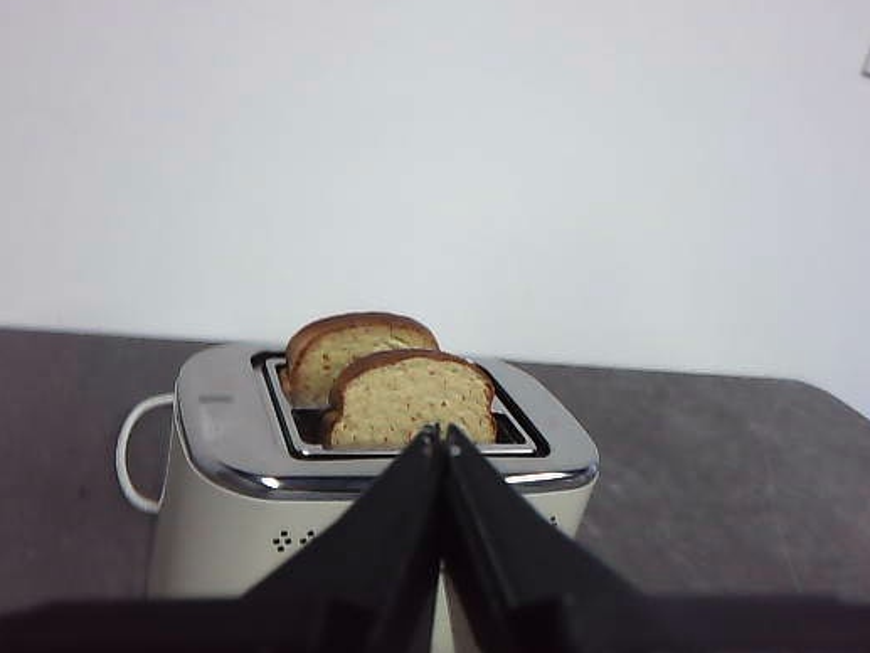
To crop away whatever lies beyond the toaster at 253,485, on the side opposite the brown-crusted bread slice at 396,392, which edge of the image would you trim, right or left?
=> left
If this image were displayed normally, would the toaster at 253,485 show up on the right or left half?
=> left
